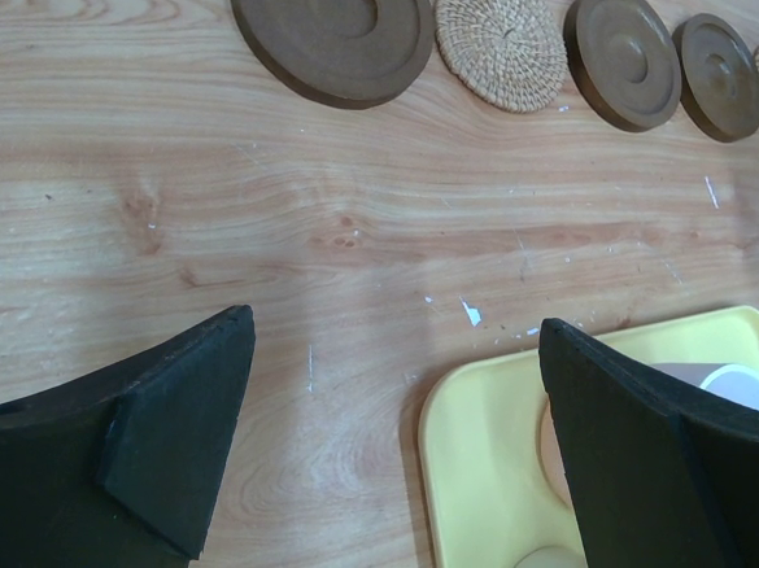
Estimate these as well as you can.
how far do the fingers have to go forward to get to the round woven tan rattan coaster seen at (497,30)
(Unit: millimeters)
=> Approximately 230 mm.
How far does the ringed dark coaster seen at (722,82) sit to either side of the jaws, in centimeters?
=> 26.4 cm right.
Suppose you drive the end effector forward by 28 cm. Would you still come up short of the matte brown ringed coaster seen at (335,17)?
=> No.
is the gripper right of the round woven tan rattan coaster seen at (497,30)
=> No.
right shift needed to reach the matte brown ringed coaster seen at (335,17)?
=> No.
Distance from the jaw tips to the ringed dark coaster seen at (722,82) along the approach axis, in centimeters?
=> Approximately 30.6 cm.
